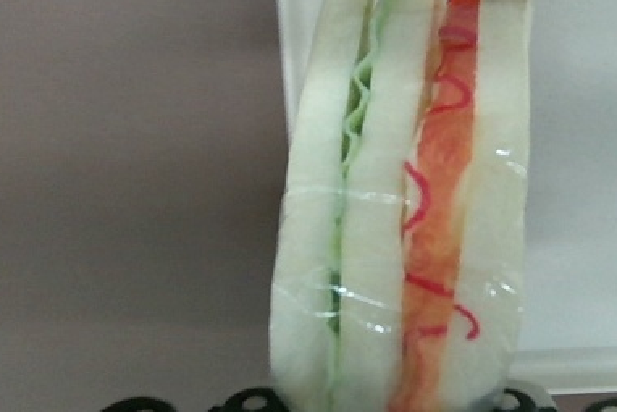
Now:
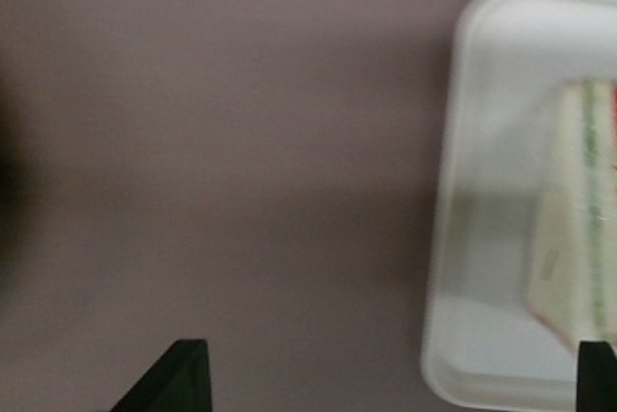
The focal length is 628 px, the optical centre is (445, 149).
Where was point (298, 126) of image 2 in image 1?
[65, 49]
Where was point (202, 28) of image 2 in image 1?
out of view
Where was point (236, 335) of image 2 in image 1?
[54, 349]
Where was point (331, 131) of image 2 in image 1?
[118, 51]
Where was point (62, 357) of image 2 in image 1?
out of view
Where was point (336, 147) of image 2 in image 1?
[131, 74]
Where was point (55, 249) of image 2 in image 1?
out of view
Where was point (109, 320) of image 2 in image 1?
out of view
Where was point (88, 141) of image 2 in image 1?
out of view
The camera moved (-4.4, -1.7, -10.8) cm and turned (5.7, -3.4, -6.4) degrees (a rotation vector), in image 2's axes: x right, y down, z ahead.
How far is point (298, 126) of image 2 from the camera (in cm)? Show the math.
Same point in image 1: (65, 49)
Lens distortion: small
Without the rotation = (65, 49) rotated by (-5.7, 3.4, 6.4) degrees = (128, 77)
Parallax in x = 128 - 298 = -170 px
Pixels from centre = 128 - 445 = -317 px
Depth = (focal length · move right - pixels from centre · move ahead) / parallax = (628 · (-4.4) - (-317) · (-10.8)) / (-170) = (-2763.2 - 3423.6) / (-170) = -6186.8 / (-170) = 36.4 cm
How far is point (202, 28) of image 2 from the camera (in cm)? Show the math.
Same point in image 1: out of view, so can't triangulate
Depth ≈ 34.4 cm
